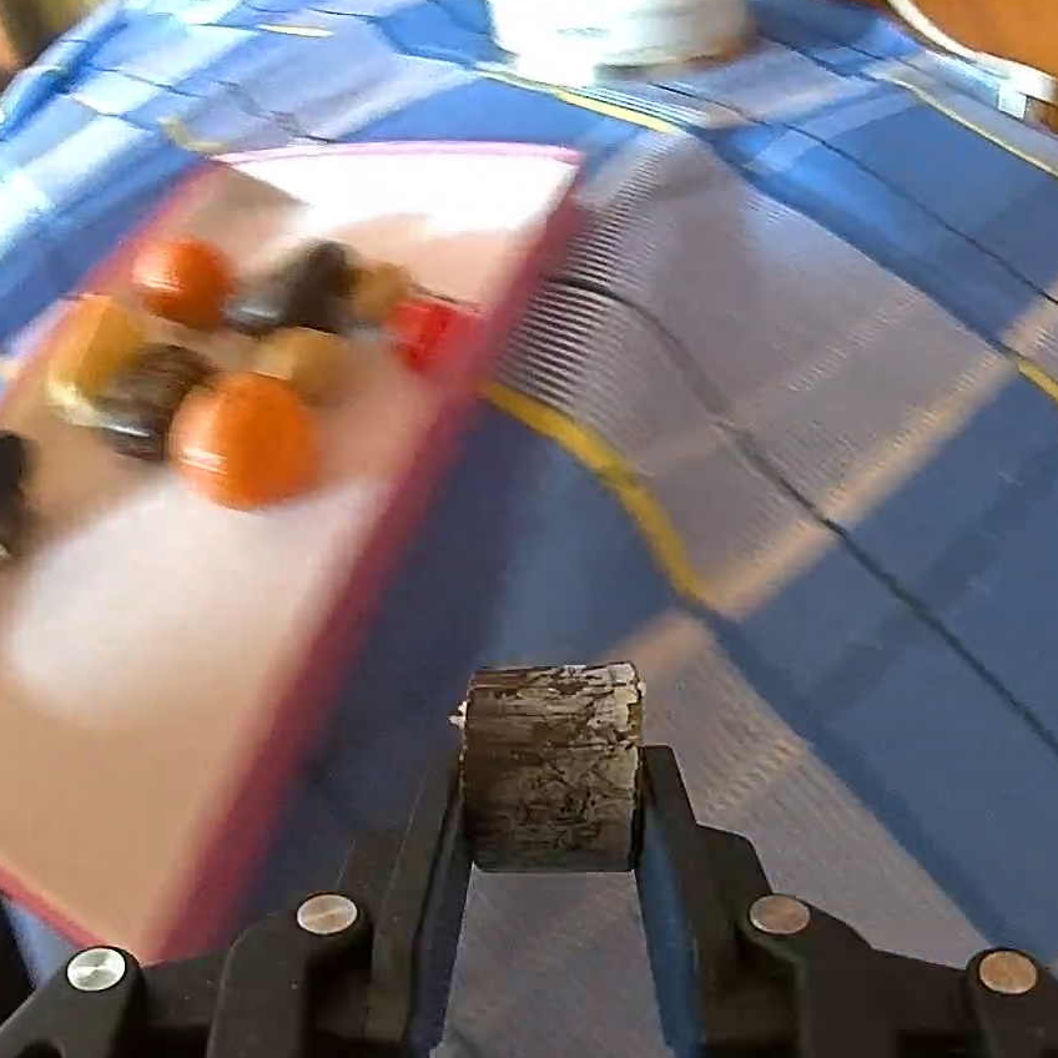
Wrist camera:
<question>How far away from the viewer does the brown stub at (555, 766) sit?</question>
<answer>~107 millimeters</answer>
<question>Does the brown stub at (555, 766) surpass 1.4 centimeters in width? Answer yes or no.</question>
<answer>yes</answer>
